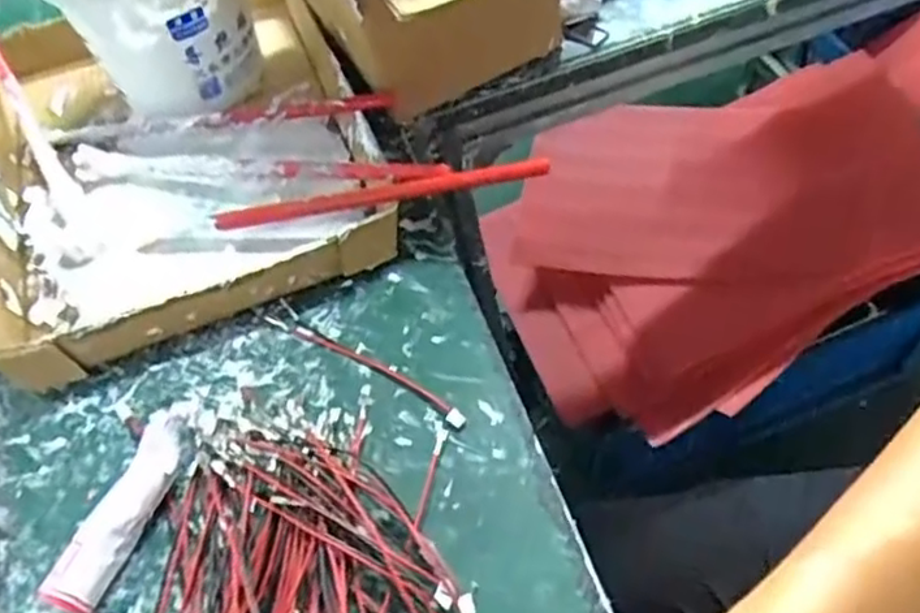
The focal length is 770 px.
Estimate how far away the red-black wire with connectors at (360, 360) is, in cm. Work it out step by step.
Endpoints: (272, 316), (463, 428)
Real size ≈ 12.1 cm
Size in the image = sqrt((463 - 272)^2 + (428 - 316)^2) = 221 px
Depth = focal length * real size / size in the image = 770 * 12.1 / 221 = 42.2 cm
